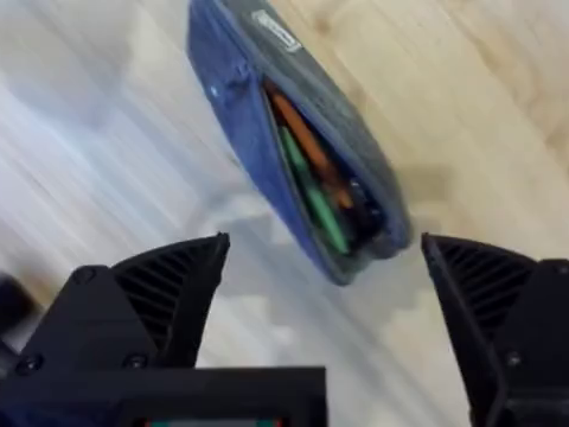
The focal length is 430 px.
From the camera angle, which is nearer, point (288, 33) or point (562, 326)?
point (562, 326)

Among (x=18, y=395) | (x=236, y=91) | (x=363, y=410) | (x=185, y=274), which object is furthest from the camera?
(x=363, y=410)

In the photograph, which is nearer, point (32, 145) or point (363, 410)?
point (32, 145)

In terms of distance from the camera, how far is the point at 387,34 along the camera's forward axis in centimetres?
34.6

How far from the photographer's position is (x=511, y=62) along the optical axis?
347mm

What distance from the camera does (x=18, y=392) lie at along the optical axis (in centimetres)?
10.7

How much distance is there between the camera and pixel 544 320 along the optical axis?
11.4 cm

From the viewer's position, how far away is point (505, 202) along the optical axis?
36.4 cm

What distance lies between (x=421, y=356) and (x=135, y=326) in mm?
325

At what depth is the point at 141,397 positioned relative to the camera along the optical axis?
9.9 cm

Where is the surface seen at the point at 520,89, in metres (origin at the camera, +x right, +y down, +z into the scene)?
(0.200, -0.105, 0.350)

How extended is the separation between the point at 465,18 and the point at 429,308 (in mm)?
249

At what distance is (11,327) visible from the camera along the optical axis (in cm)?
36.3

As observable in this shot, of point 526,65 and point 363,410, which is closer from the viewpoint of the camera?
point 526,65

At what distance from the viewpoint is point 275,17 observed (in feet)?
1.057

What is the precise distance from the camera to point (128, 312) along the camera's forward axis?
0.129 metres

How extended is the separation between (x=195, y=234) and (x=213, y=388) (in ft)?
0.912

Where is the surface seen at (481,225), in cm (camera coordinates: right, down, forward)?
(17.3, 1.1, 36.7)

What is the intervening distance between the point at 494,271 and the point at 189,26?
27.4 centimetres

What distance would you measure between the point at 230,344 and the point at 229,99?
0.210 m

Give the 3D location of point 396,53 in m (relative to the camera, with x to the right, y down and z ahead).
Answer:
(0.092, -0.131, 0.348)

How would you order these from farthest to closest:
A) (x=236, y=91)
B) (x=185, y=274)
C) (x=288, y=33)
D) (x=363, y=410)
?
(x=363, y=410) > (x=288, y=33) > (x=236, y=91) > (x=185, y=274)

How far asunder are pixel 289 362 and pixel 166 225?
0.521 feet
